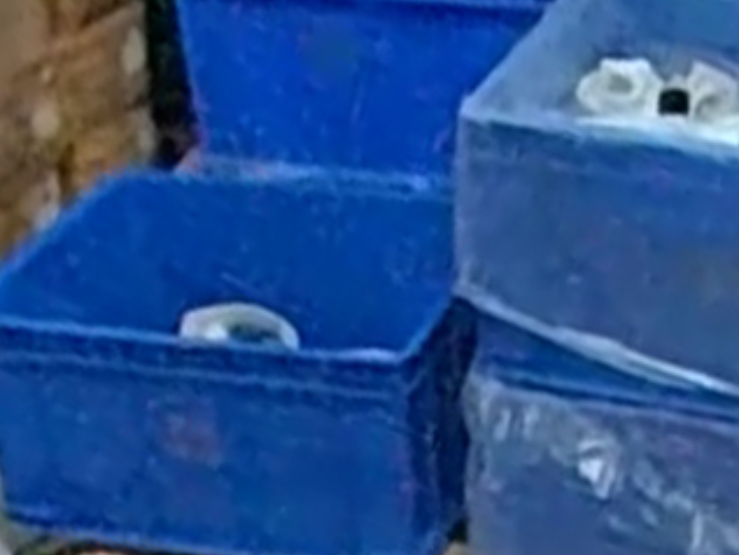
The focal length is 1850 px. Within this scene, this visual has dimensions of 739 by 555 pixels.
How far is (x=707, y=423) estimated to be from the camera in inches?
70.54

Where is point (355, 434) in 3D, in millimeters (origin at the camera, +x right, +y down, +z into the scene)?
(-15, 174, 2053)

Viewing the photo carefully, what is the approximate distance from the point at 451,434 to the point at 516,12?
1.848 feet

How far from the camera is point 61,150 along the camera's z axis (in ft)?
9.37

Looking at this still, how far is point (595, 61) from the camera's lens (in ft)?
6.67

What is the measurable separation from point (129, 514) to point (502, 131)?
728 millimetres

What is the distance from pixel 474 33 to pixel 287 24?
0.894 feet

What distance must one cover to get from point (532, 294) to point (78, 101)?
4.003 feet

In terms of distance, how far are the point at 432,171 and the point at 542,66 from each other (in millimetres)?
325

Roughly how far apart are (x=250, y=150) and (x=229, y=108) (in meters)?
0.06

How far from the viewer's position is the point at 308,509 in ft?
6.95

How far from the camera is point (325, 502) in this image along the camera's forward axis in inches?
82.73

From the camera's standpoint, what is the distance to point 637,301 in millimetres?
1787

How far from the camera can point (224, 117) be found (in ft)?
8.16

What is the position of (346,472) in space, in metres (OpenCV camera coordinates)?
(-0.025, 0.218, 2.078)

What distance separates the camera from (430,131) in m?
2.35

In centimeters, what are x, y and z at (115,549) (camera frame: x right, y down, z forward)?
(-30.1, 32.5, 224.3)

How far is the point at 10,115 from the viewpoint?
2806 mm
